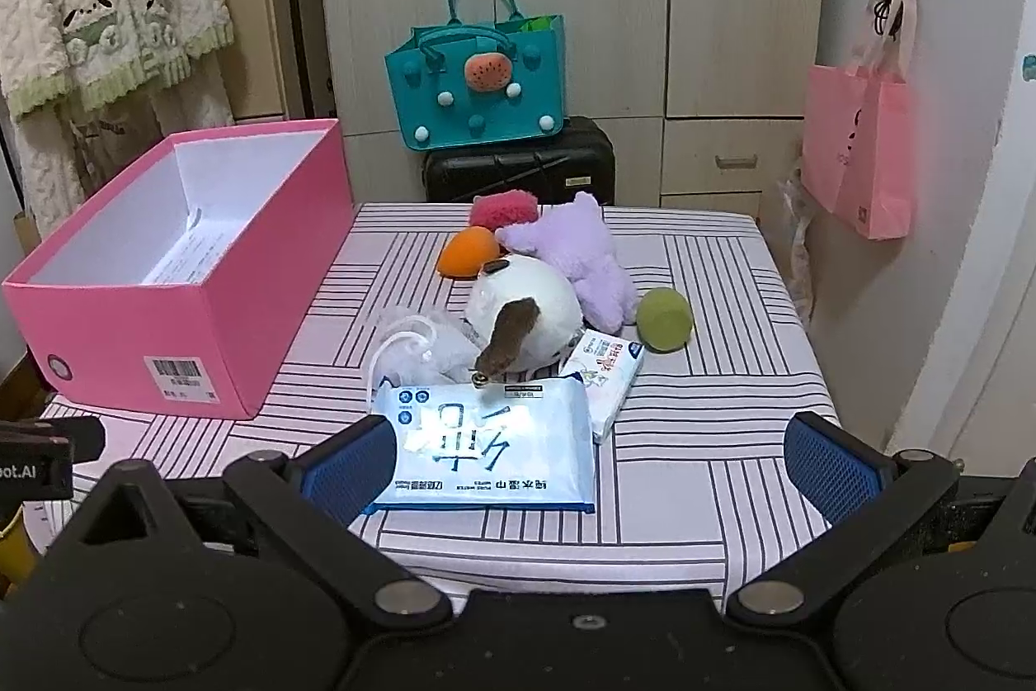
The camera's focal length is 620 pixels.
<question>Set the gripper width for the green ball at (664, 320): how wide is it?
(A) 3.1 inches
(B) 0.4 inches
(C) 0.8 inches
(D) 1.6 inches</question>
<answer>(D)</answer>
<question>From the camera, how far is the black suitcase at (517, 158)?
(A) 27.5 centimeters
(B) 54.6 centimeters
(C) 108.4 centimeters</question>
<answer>(C)</answer>
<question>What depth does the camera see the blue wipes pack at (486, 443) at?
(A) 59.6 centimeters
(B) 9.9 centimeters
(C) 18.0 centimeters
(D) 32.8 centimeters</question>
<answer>(D)</answer>
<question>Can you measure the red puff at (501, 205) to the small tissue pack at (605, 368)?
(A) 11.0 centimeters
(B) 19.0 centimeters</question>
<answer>(B)</answer>
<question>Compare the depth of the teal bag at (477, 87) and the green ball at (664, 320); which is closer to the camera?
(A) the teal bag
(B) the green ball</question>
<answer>(B)</answer>
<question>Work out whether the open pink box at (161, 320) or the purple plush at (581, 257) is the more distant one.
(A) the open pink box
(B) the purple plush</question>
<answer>(B)</answer>
